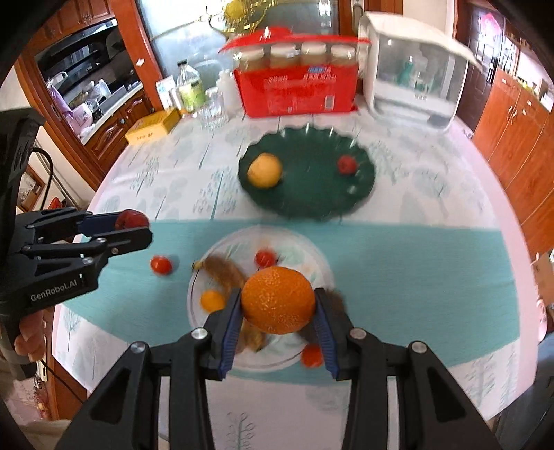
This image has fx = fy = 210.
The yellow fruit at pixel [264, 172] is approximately 6cm in width.
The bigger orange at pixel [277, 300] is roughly 4cm across.
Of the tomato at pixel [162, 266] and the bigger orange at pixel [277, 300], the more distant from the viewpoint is the tomato.
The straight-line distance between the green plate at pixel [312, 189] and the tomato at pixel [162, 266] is 27cm.
